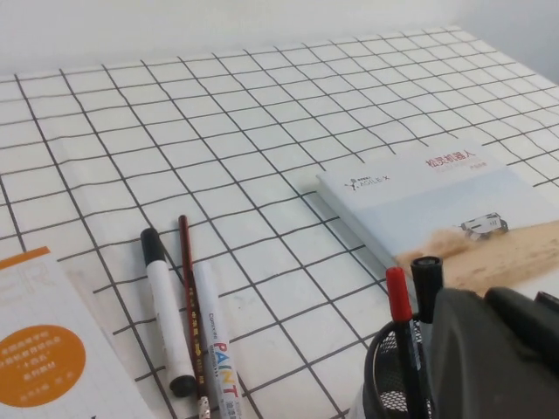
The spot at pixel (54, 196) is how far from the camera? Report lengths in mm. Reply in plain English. Its depth is about 450 mm.
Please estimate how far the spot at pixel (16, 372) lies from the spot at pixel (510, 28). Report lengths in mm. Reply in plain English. Roughly 1022 mm.
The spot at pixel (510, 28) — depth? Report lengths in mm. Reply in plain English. About 1002 mm from the camera.
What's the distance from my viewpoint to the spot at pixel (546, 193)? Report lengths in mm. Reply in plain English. Somewhere near 568 mm.
